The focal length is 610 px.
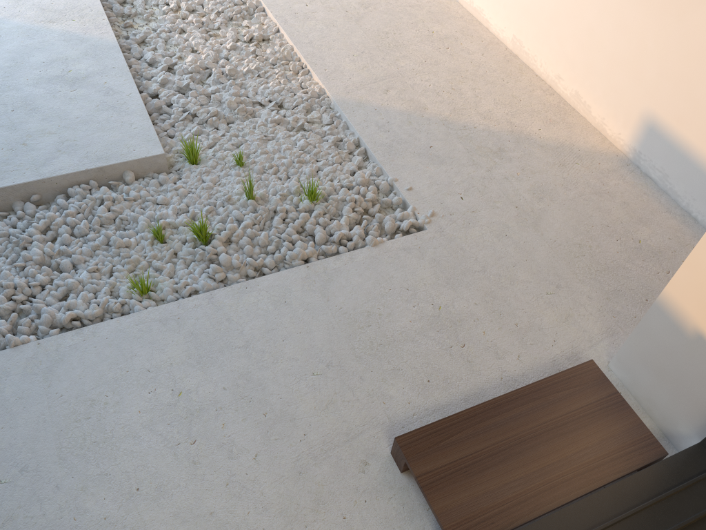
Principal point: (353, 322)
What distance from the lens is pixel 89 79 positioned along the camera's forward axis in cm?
270

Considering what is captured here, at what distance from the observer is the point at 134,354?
6.31 ft

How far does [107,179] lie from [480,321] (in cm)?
155

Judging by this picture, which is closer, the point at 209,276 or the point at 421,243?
the point at 209,276

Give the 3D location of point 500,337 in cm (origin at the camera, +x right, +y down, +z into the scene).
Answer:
(50, 5, 207)

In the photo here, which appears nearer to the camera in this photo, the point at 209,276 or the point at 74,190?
the point at 209,276

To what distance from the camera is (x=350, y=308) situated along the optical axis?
210 cm

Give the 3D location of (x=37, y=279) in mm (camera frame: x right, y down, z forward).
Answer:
(-1079, -148, 2082)

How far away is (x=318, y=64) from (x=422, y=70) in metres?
0.52

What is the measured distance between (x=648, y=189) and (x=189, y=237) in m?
1.92

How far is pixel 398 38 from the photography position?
3.22 m

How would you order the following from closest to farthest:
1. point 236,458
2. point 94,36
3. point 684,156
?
point 236,458 < point 684,156 < point 94,36

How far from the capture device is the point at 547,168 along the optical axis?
264 cm

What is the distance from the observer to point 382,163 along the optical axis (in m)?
2.59

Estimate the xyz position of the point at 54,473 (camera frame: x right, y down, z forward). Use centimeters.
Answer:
(-82, 41, 167)

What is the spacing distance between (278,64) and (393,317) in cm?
167

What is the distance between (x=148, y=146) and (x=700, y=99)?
2.16m

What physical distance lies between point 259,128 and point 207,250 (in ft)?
2.59

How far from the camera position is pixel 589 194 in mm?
2559

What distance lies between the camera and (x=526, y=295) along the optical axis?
2192 millimetres

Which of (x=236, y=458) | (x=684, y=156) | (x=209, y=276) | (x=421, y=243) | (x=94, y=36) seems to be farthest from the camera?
(x=94, y=36)

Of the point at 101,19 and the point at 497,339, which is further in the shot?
the point at 101,19

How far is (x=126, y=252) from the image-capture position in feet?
7.21
